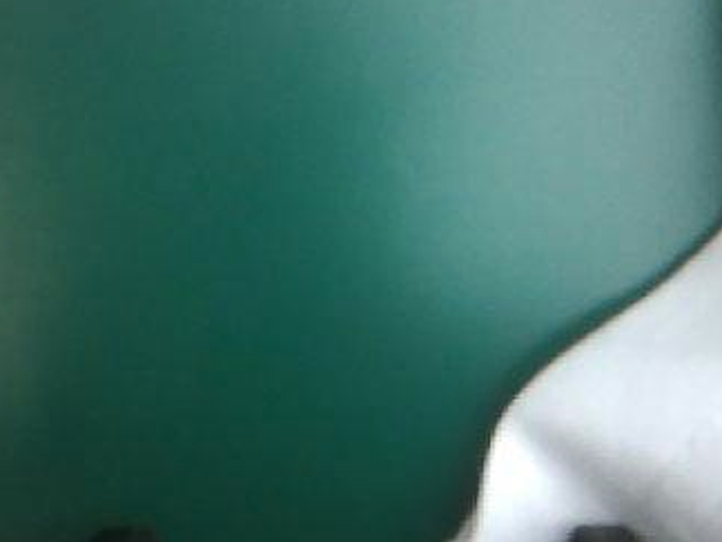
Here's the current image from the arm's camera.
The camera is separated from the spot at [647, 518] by 12 centimetres.
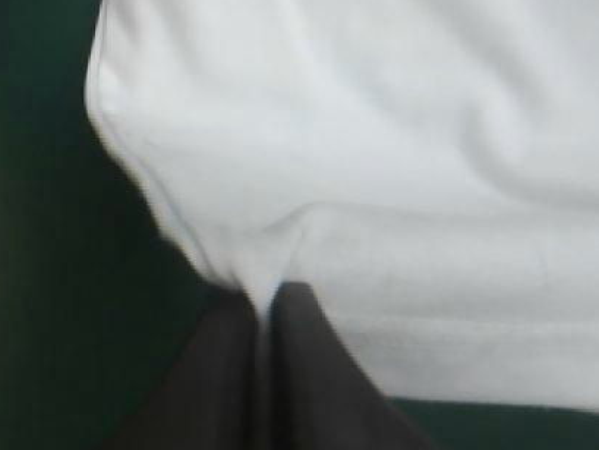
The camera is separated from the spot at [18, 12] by 23 centimetres.
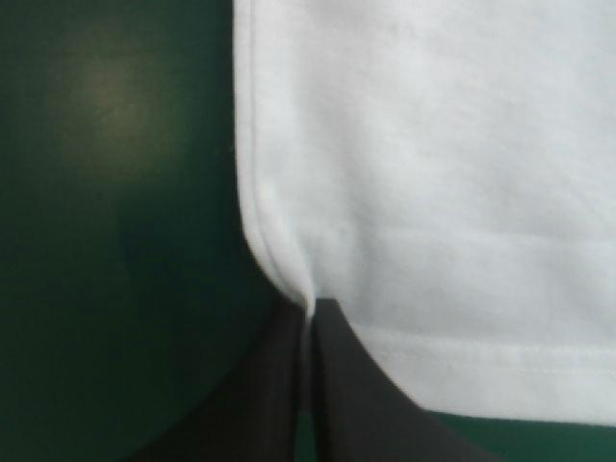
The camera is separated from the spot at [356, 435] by 6 centimetres.
